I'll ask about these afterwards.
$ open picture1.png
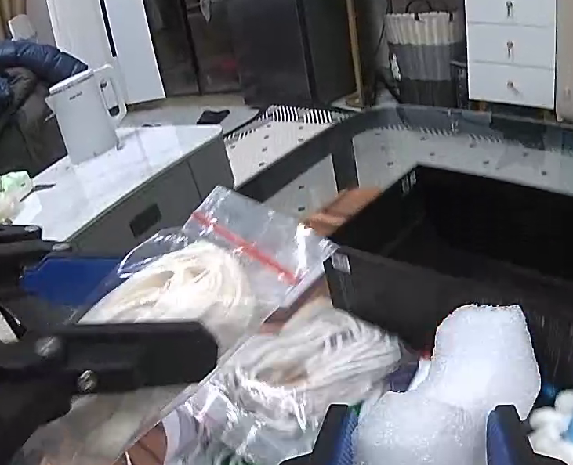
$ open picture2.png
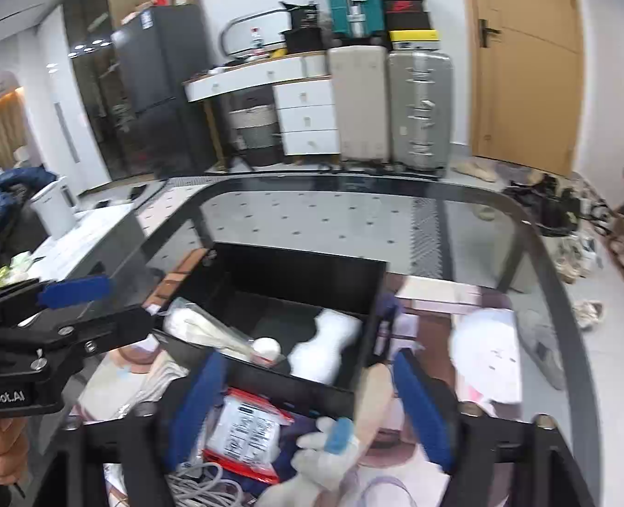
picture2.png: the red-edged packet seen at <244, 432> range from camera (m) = 0.17
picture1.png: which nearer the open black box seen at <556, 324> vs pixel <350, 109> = open black box seen at <556, 324>
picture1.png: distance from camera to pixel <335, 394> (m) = 0.23
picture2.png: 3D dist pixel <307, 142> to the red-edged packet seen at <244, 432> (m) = 1.68
